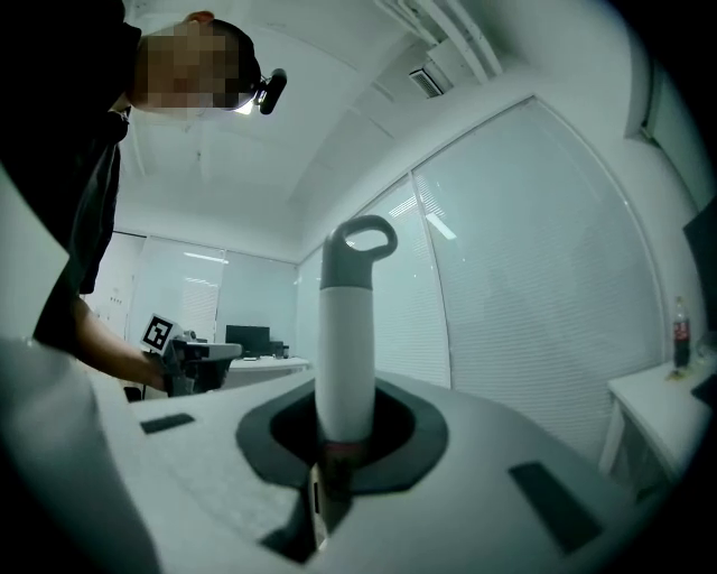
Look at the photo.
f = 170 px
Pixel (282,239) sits 2.58 m from the camera.
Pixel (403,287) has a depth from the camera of 1.14 m.
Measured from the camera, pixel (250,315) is 2.07 m away.
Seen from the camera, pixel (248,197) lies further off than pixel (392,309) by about 1.13 m.
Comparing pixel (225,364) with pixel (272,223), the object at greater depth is pixel (272,223).
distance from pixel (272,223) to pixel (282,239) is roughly 0.32 m
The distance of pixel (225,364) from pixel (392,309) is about 1.06 m.
